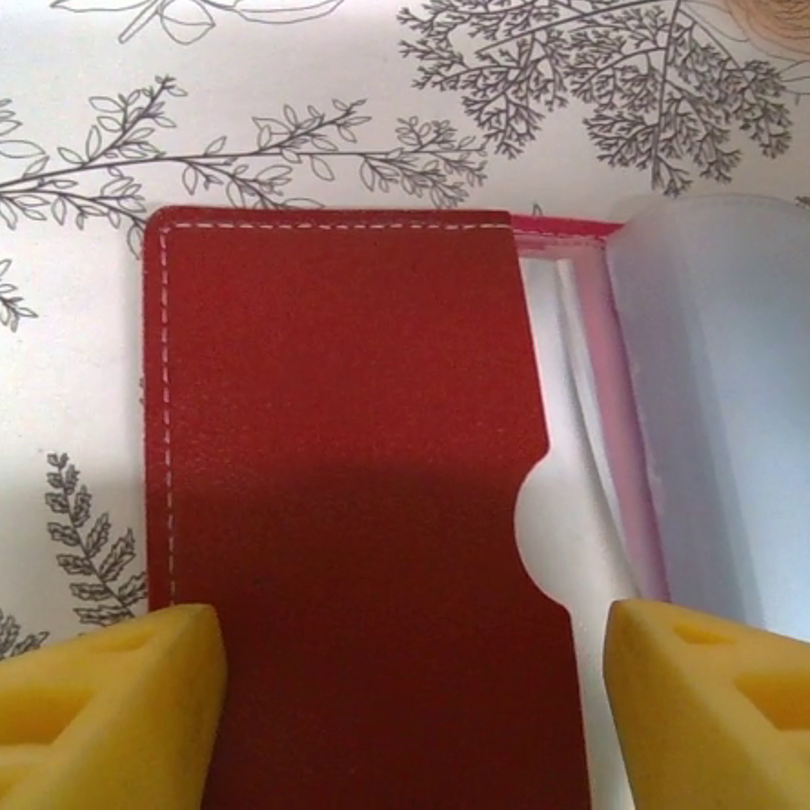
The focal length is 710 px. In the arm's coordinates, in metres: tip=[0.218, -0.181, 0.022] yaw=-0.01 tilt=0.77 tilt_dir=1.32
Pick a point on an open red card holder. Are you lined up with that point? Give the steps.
Open red card holder: at (341, 446)
Spot straight below the gripper: (405, 631)
Error right in the image ≈ -0.009 m
Error up in the image ≈ 0.026 m
Image right, in the arm's axes = (cos(yaw), sin(yaw)) = (cos(-0.01), sin(-0.01)) = (1.000, -0.010)
Image up, in the arm's axes = (-sin(yaw), cos(yaw)) = (0.010, 1.000)
Move = error right × image right + error up × image up = -0.009 × (1.000, -0.010) + 0.026 × (0.010, 1.000) = (-0.009, 0.026) m
Goal = tip + move = (0.218, -0.181) + (-0.009, 0.026) = (0.209, -0.155) m
Length of the move = √((-0.009)² + 0.026²) = 0.028 m
Lined up (within 0.02 m)? 0.028 ≥ 0.02, so no
